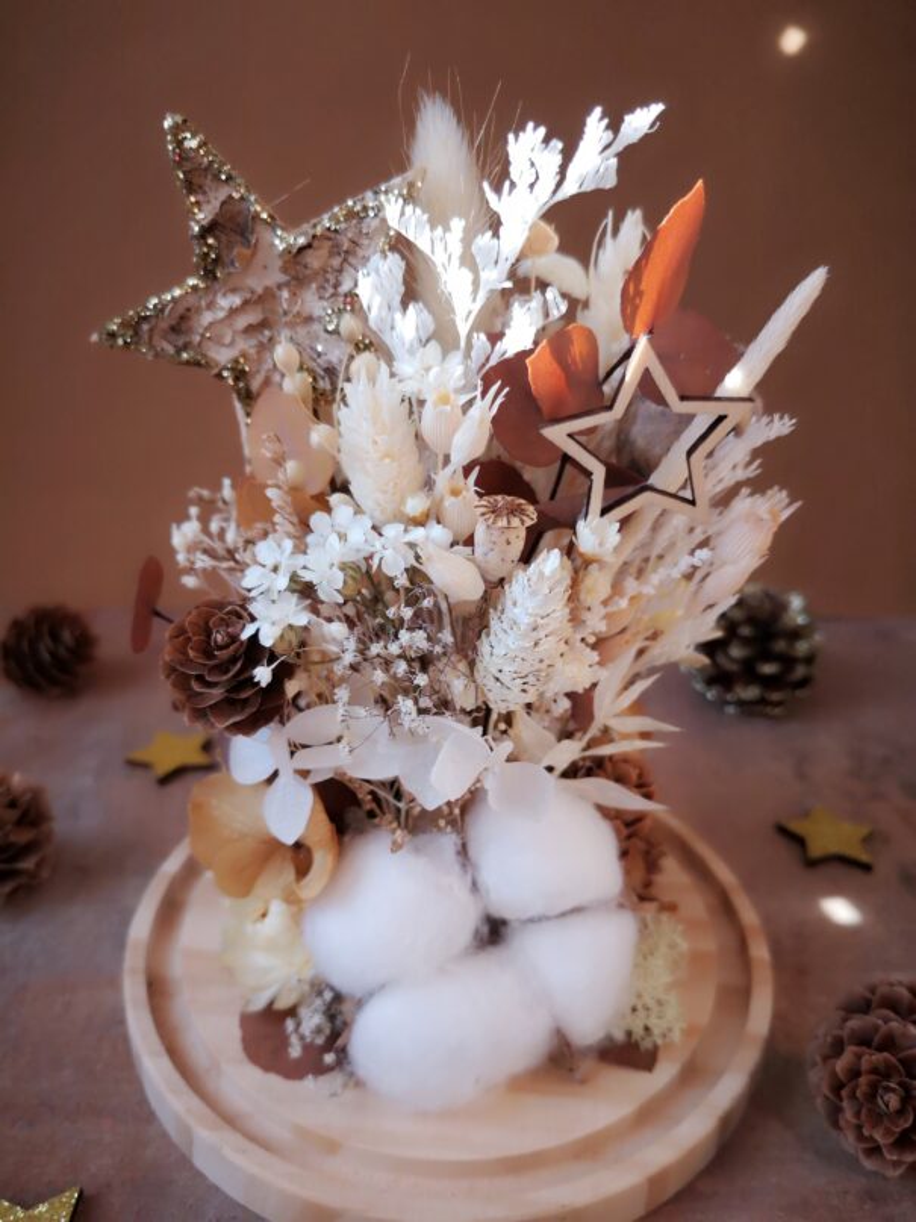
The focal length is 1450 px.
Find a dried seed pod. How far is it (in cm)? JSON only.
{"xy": [500, 535], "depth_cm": 25.5}
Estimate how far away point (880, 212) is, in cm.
48.9
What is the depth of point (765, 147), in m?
0.477
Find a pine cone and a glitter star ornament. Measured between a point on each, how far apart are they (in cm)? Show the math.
Pine cone: at (630, 821), depth: about 33.0 cm
Glitter star ornament: at (253, 279), depth: about 28.6 cm
Difference across the image: about 13.8 cm
Depth difference = 33.0 - 28.6 = 4.4 cm
Distance = sqrt(difference across the image^2 + depth difference^2) = sqrt(13.8^2 + 4.4^2) = 14.5 cm
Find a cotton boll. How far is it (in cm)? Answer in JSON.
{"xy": [451, 1033], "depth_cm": 28.6}
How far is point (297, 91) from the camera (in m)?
0.457
